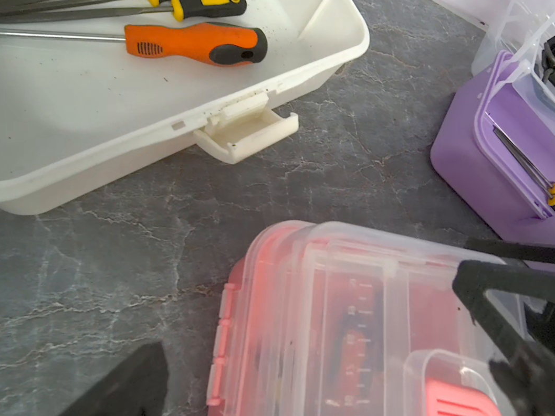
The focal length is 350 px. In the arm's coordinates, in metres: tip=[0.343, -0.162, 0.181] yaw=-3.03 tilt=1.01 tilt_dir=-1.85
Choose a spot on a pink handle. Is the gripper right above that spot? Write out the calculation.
Pink handle: pixel (464, 412)
Going straight down, the gripper lands at: (197, 348)
Gap right in the picture ≈ 0.097 m
Gap up in the picture ≈ -0.025 m
Picture right, in the arm's axes = (cos(yaw), sin(yaw)) = (cos(-3.03), sin(-3.03)) = (-0.994, -0.111)
Picture up, in the arm's axes = (-sin(yaw), cos(yaw)) = (0.111, -0.994)
Move = gap right * picture right + gap up * picture up = 0.097 * (-0.994, -0.111) + (-0.025) * (0.111, -0.994) = (-0.099, 0.014) m
Target = tip + move = (0.343, -0.162) + (-0.099, 0.014) = (0.244, -0.148) m
Length of the move = sqrt((-0.099)^2 + 0.014^2) = 0.100 m
Lined up (within 0.02 m)? 0.100 >= 0.02, so no
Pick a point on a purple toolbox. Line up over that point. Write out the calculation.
Purple toolbox: pixel (474, 162)
Going straight down, the gripper lands at: (197, 348)
Gap right in the picture ≈ 0.222 m
Gap up in the picture ≈ 0.146 m
Picture right, in the arm's axes = (cos(yaw), sin(yaw)) = (cos(-3.03), sin(-3.03)) = (-0.994, -0.111)
Picture up, in the arm's axes = (-sin(yaw), cos(yaw)) = (0.111, -0.994)
Move = gap right * picture right + gap up * picture up = 0.222 * (-0.994, -0.111) + 0.146 * (0.111, -0.994) = (-0.204, -0.170) m
Target = tip + move = (0.343, -0.162) + (-0.204, -0.170) = (0.139, -0.332) m
Length of the move = sqrt((-0.204)^2 + (-0.170)^2) = 0.266 m
Lined up already (within 0.02 m)? 0.266 >= 0.02, so no
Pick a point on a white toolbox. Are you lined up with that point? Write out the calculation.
White toolbox: pixel (23, 121)
Going straight down, the gripper lands at: (197, 348)
Gap right in the picture ≈ -0.121 m
Gap up in the picture ≈ 0.118 m
Picture right, in the arm's axes = (cos(yaw), sin(yaw)) = (cos(-3.03), sin(-3.03)) = (-0.994, -0.111)
Picture up, in the arm's axes = (-sin(yaw), cos(yaw)) = (0.111, -0.994)
Move = gap right * picture right + gap up * picture up = -0.121 * (-0.994, -0.111) + 0.118 * (0.111, -0.994) = (0.133, -0.104) m
Target = tip + move = (0.343, -0.162) + (0.133, -0.104) = (0.476, -0.266) m
Length of the move = sqrt(0.133^2 + (-0.104)^2) = 0.169 m
Lined up (within 0.02 m)? 0.169 >= 0.02, so no
